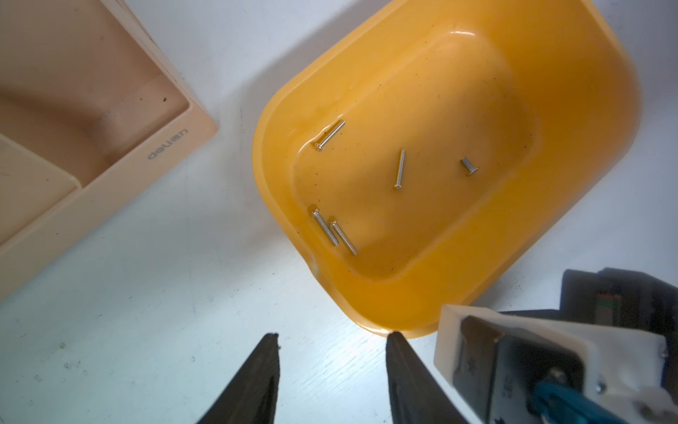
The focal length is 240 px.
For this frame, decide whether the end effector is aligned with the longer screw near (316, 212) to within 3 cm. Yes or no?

Yes

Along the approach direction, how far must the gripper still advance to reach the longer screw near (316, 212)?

About 11.0 cm

